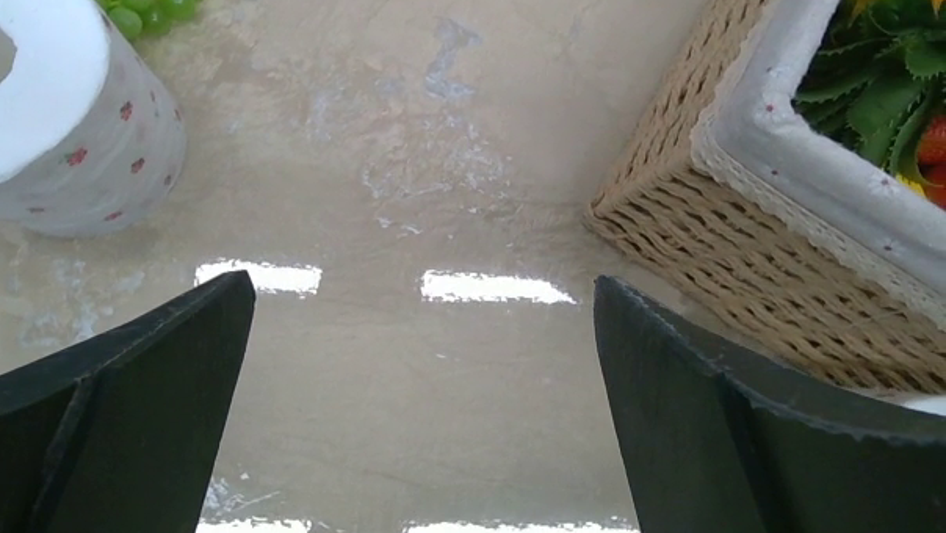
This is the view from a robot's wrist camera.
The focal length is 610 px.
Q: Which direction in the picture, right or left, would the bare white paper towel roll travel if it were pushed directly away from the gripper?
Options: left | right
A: left
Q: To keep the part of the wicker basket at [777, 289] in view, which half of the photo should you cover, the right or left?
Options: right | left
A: left
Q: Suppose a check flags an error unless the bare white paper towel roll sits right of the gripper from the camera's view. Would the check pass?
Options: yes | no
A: no
